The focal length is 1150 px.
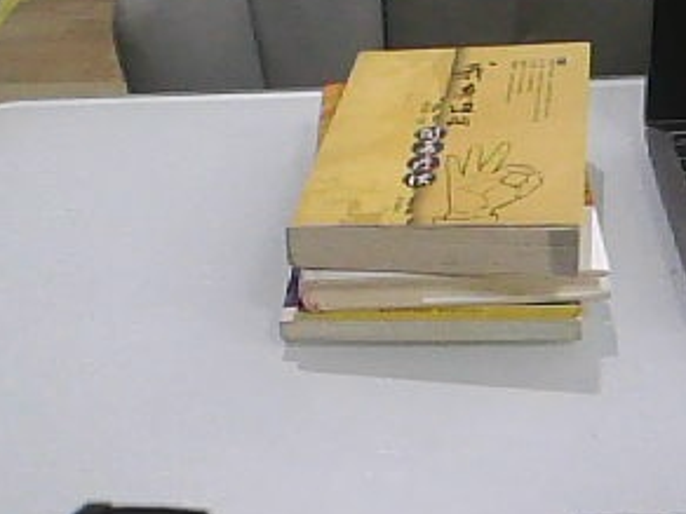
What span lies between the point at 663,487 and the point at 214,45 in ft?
2.173

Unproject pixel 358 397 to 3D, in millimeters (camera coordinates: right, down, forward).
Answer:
(7, 68, 552)

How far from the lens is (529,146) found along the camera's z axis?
1.989 ft

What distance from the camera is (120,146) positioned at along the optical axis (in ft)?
2.589

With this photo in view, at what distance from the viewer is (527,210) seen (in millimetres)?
554

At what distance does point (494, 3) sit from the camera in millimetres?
1083

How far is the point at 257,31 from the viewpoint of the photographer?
3.495 ft

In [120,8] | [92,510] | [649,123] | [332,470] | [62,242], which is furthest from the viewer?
[120,8]

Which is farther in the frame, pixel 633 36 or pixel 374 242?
pixel 633 36

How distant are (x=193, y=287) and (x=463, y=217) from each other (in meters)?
0.169

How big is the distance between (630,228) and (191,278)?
252 mm

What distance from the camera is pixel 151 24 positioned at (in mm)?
979

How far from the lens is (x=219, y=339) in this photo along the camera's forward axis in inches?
23.62

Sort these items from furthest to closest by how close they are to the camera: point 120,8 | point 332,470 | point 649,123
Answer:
point 120,8
point 649,123
point 332,470

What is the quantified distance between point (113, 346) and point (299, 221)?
0.120m

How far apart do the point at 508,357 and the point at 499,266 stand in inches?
1.86

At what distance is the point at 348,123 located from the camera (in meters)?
0.653

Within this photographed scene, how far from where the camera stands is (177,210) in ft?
2.341

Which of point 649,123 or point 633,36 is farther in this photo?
point 633,36

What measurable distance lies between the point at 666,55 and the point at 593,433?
0.300m

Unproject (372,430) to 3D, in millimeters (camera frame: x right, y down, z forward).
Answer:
(14, 81, 532)

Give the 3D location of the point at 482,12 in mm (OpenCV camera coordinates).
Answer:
(131, -228, 1089)
